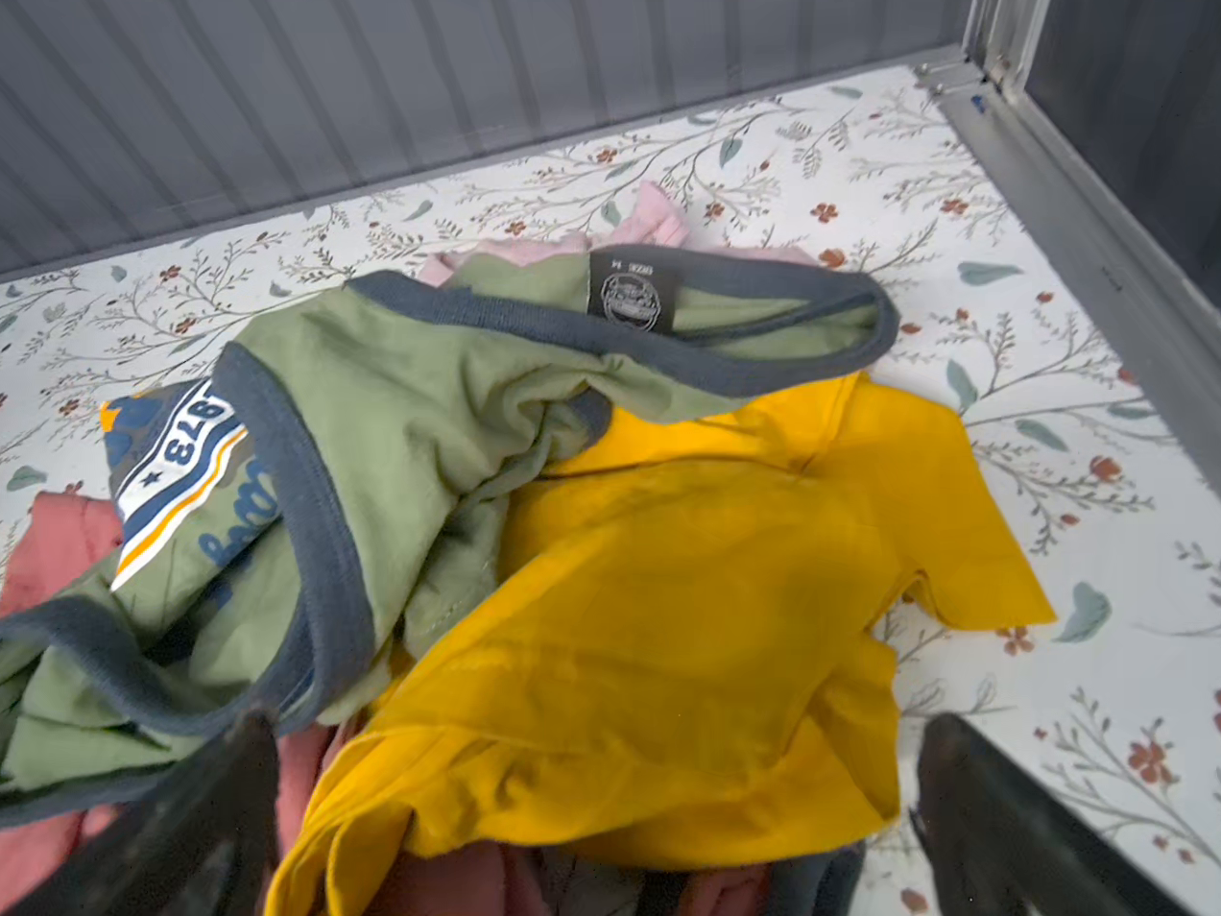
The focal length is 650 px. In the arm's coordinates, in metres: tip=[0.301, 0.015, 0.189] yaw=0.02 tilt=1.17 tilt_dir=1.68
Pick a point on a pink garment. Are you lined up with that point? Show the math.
Pink garment: at (655, 223)
Going straight down, the gripper lands at: (685, 851)
Error right in the picture ≈ 0.009 m, ignoring height (the point only appears left of the landing spot because of the viewpoint)
Error up in the picture ≈ 0.281 m
Picture right, in the arm's axes = (cos(yaw), sin(yaw)) = (cos(0.02), sin(0.02)) = (1.000, 0.020)
Picture up, in the arm's axes = (-sin(yaw), cos(yaw)) = (-0.020, 1.000)
Move = error right × picture right + error up × picture up = 0.009 × (1.000, 0.020) + 0.281 × (-0.020, 1.000) = (0.003, 0.281) m
Target = tip + move = (0.301, 0.015) + (0.003, 0.281) = (0.304, 0.296) m
Length of the move = √(0.003² + 0.281²) = 0.281 m
Lined up (within 0.02 m)? 0.281 ≥ 0.02, so no
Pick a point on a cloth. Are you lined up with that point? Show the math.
Cloth: at (405, 396)
Going straight down, the gripper lands at: (685, 851)
Error right in the picture ≈ -0.068 m
Error up in the picture ≈ 0.104 m
Picture right, in the arm's axes = (cos(yaw), sin(yaw)) = (cos(0.02), sin(0.02)) = (1.000, 0.020)
Picture up, in the arm's axes = (-sin(yaw), cos(yaw)) = (-0.020, 1.000)
Move = error right × picture right + error up × picture up = -0.068 × (1.000, 0.020) + 0.104 × (-0.020, 1.000) = (-0.070, 0.103) m
Target = tip + move = (0.301, 0.015) + (-0.070, 0.103) = (0.231, 0.118) m
Length of the move = √((-0.070)² + 0.103²) = 0.125 m
Lined up (within 0.02 m)? 0.125 ≥ 0.02, so no
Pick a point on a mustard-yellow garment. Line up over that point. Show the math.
Mustard-yellow garment: at (655, 715)
Going straight down, the gripper lands at: (685, 851)
Error right in the picture ≈ -0.001 m
Error up in the picture ≈ 0.023 m
Picture right, in the arm's axes = (cos(yaw), sin(yaw)) = (cos(0.02), sin(0.02)) = (1.000, 0.020)
Picture up, in the arm's axes = (-sin(yaw), cos(yaw)) = (-0.020, 1.000)
Move = error right × picture right + error up × picture up = -0.001 × (1.000, 0.020) + 0.023 × (-0.020, 1.000) = (-0.001, 0.023) m
Target = tip + move = (0.301, 0.015) + (-0.001, 0.023) = (0.300, 0.038) m
Length of the move = √((-0.001)² + 0.023²) = 0.023 m
Lined up to begin with (within 0.02 m)? 0.023 ≥ 0.02, so no
